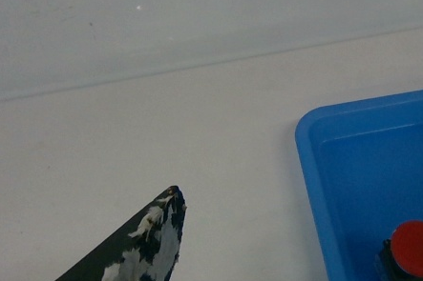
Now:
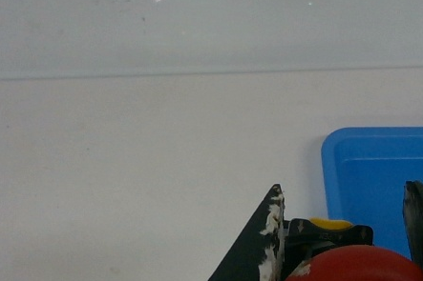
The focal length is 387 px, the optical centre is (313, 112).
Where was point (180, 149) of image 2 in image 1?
[151, 155]
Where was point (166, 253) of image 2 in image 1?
hidden
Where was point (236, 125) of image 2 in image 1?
[206, 121]
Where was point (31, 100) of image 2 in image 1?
out of view
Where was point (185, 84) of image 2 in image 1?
[149, 87]
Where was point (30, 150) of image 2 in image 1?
out of view
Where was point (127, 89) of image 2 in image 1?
[88, 101]
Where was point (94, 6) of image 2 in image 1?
[36, 19]
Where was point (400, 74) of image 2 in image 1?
[372, 43]
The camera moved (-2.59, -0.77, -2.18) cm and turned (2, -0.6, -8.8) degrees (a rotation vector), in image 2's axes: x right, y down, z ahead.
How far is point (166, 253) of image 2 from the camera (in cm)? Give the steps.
In image 1: hidden, so can't triangulate
Estimated depth ≈ 35.7 cm
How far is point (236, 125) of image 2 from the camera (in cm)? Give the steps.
In image 1: (206, 121)
Lens distortion: small
Corrected for the turn = (206, 121) rotated by (-2, 0.6, 8.8) degrees = (209, 118)
Disparity in x = 209 - 236 = -27 px
Pixels from centre = 209 - 313 = -104 px
Depth = (focal length · move right - pixels from centre · move ahead) / disparity = (387 · (-2.59) - (-104) · (-2.18)) / (-27) = (-1002.33 - 226.72) / (-27) = -1229.05 / (-27) = 45.5 cm
